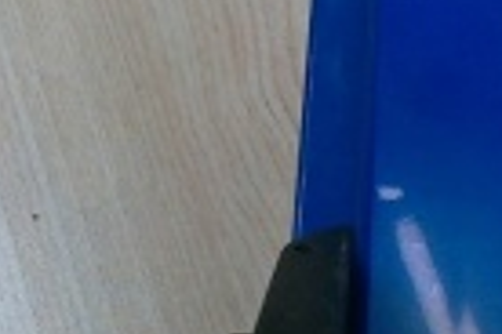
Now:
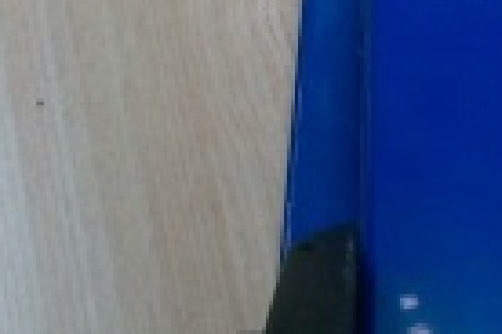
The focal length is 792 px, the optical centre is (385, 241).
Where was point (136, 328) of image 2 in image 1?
out of view
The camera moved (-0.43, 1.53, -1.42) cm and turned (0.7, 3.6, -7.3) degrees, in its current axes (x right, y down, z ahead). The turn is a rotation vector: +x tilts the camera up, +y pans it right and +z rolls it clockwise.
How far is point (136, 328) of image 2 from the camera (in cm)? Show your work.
In image 1: out of view, so can't triangulate
Depth ≈ 14.9 cm
